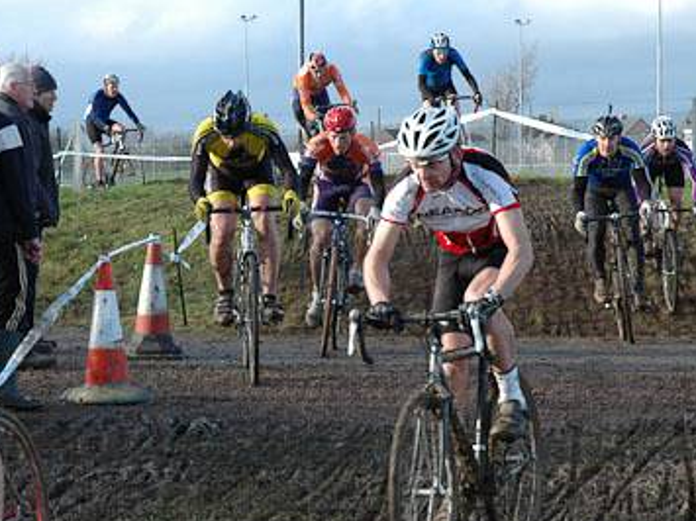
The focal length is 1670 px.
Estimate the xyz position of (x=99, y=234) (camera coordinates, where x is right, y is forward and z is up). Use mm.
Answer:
(-3601, 24101, 383)

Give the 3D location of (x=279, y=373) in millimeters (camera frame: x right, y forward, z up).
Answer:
(-592, 14417, -973)

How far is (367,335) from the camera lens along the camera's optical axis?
17994mm

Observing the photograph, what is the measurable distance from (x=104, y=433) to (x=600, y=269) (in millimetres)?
8261

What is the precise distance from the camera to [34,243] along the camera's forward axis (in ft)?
36.0

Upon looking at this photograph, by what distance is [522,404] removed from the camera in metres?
7.76

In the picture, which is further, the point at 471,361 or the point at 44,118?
the point at 44,118

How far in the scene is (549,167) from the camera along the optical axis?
4536 cm

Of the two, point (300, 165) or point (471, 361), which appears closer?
point (471, 361)

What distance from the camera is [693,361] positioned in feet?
52.0

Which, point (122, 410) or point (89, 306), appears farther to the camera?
point (89, 306)

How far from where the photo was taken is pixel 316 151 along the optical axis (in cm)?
1537

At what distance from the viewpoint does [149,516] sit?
861 cm

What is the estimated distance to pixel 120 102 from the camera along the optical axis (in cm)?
2996

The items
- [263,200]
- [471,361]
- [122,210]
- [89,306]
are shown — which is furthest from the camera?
[122,210]

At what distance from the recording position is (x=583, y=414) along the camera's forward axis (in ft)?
39.6

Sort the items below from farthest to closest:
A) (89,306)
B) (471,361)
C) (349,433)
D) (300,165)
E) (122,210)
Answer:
(122,210), (89,306), (300,165), (349,433), (471,361)

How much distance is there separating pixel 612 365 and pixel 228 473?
21.5 feet

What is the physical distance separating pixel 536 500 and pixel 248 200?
620cm

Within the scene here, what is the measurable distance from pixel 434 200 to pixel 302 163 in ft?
27.7

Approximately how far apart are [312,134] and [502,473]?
38.5 feet

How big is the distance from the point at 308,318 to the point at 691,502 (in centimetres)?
738

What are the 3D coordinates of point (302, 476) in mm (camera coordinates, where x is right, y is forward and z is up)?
(-260, 9649, -1251)
